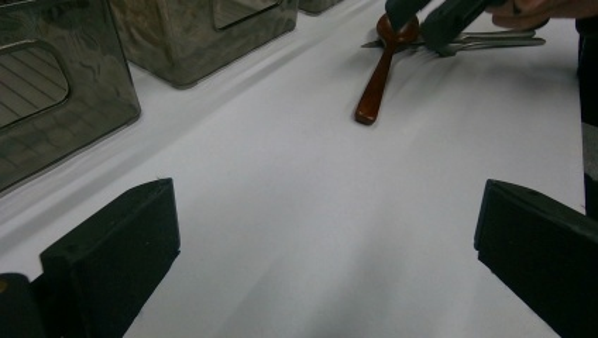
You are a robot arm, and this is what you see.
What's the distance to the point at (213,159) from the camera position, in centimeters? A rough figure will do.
18 cm or so.
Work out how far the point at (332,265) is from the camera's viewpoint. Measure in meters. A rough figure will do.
That's 0.15 m.
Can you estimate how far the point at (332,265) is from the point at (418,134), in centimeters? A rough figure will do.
They're about 12 cm apart.
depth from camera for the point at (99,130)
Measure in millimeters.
It's roughly 175 mm from the lens.
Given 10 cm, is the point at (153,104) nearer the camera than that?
No.
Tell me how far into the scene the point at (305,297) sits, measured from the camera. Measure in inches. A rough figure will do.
About 5 in.
